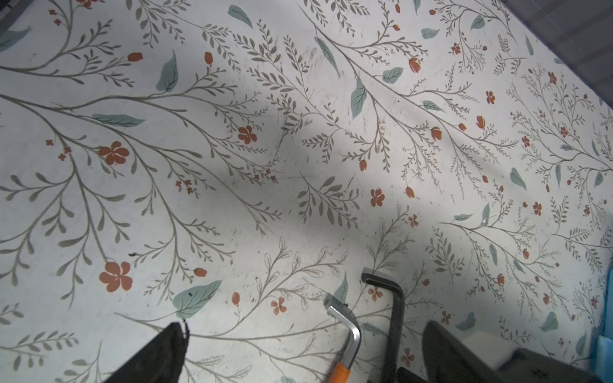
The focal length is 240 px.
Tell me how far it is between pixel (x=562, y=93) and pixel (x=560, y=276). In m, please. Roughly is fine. I get 0.25 m.
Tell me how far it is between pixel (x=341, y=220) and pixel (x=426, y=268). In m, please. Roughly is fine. I get 0.10 m.
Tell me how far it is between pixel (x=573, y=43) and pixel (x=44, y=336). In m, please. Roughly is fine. I get 0.70 m.
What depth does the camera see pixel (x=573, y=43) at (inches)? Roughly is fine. 16 in, roughly.
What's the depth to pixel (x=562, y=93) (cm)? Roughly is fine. About 37 cm from the camera.
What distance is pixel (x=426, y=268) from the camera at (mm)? Estimated at 237 mm.
